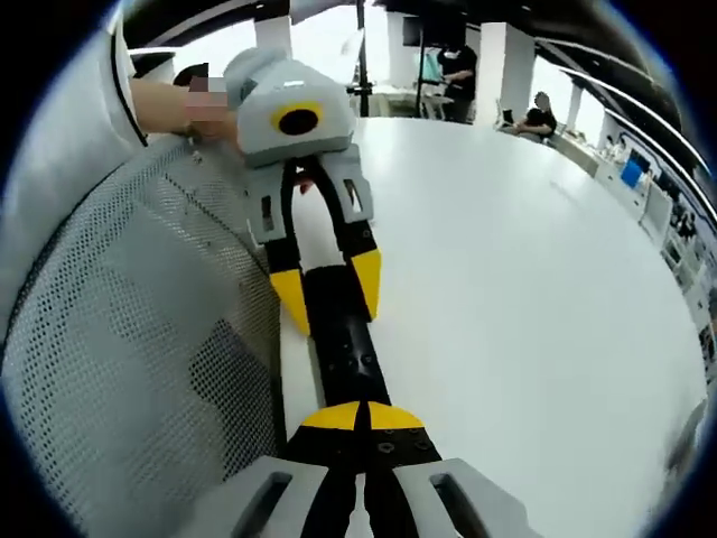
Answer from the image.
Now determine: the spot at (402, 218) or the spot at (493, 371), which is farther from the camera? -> the spot at (402, 218)
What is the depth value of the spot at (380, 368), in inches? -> around 5.8 inches
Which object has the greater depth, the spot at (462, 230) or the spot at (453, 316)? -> the spot at (462, 230)
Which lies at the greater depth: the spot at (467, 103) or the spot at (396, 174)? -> the spot at (467, 103)
